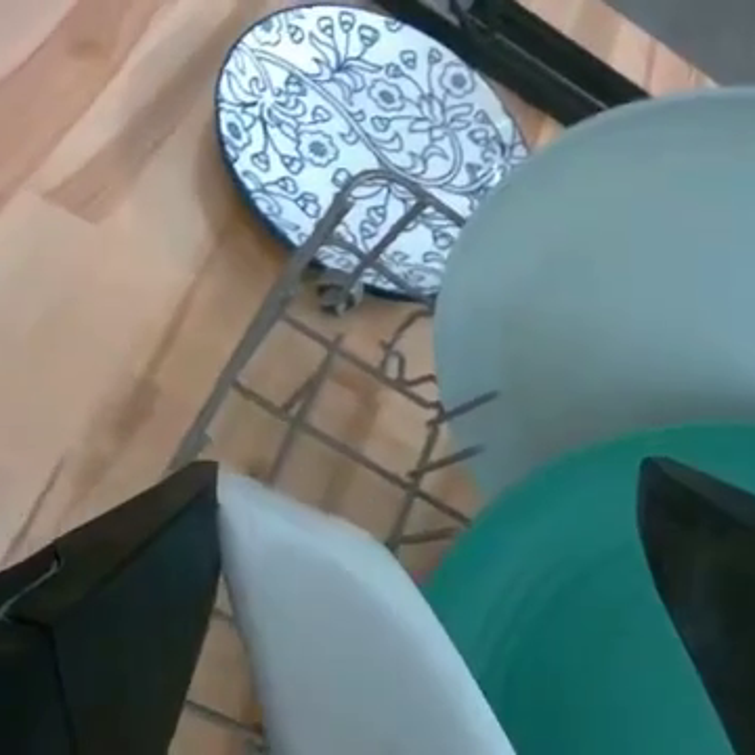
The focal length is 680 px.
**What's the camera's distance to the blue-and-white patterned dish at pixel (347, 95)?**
43.6 centimetres.

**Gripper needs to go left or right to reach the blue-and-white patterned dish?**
Left.

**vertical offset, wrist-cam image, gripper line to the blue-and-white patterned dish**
Up: 6.9 centimetres.

